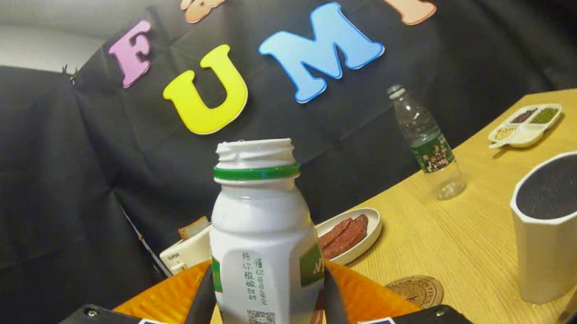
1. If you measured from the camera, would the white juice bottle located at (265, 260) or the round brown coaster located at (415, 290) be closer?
the white juice bottle
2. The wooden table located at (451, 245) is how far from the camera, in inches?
roughly 8.6 in
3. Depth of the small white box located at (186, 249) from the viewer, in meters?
roughly 0.448 m
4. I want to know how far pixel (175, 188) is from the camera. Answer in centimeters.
roughly 86.5 cm
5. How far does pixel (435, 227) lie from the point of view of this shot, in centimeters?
roughly 27.9 cm
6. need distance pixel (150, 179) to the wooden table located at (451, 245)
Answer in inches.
roughly 38.1 in
